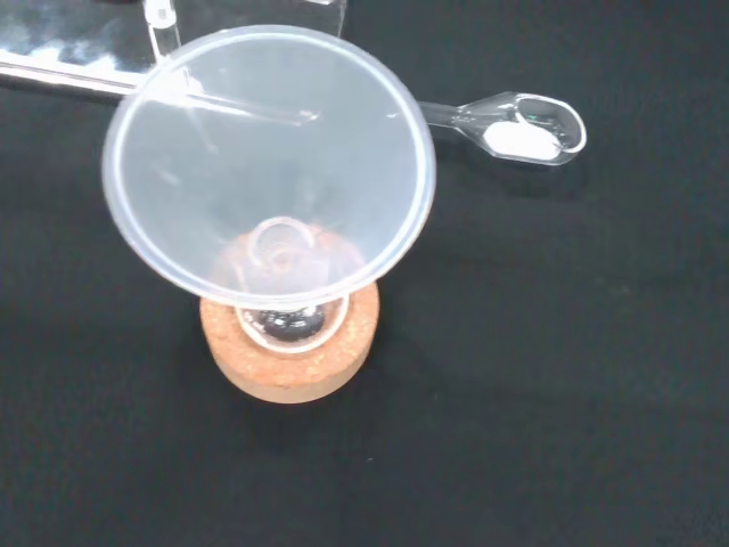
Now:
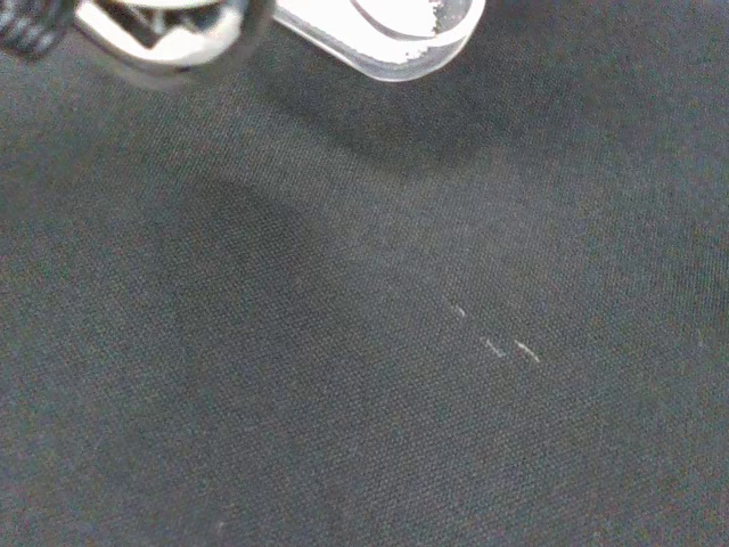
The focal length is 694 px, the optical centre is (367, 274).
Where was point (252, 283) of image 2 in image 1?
[526, 273]
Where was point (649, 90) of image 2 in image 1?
[648, 175]
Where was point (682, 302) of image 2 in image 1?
[679, 256]
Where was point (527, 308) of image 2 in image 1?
[625, 266]
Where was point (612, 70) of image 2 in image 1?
[632, 169]
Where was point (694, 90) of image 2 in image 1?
[665, 172]
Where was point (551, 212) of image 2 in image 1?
[624, 230]
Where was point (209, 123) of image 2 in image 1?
[488, 216]
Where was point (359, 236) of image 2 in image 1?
[558, 250]
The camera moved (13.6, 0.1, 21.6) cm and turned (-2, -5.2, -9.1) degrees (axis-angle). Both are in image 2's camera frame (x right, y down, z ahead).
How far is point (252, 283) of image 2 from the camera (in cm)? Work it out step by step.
Match in image 1: (526, 273)
Lens distortion: small
Corrected for the turn = (526, 273) rotated by (2, 5.2, 9.1) degrees = (594, 279)
Shift in x = 594 - 252 = 342 px
Pixels from centre = 594 - 367 = 227 px
Depth = (focal length * move right - pixels from centre * move ahead) / shift = (694 * 13.6 - 227 * 21.6) / 342 = (9438.4 - 4903.2) / 342 = 4535.2 / 342 = 13.3 cm
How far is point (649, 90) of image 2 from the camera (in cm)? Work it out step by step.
Match in image 1: (648, 175)
Lens distortion: small
Corrected for the turn = (648, 175) rotated by (2, 5.2, 9.1) degrees = (741, 199)
Shift in y = 199 - 90 = 109 px
Pixels from centre = 199 - 274 = -75 px
Depth = (focal length * move down - pixels from centre * move ahead) / shift = (694 * 0.1 - (-75) * 21.6) / 109 = (69.4 - (-1620)) / 109 = 1689.4 / 109 = 15.5 cm
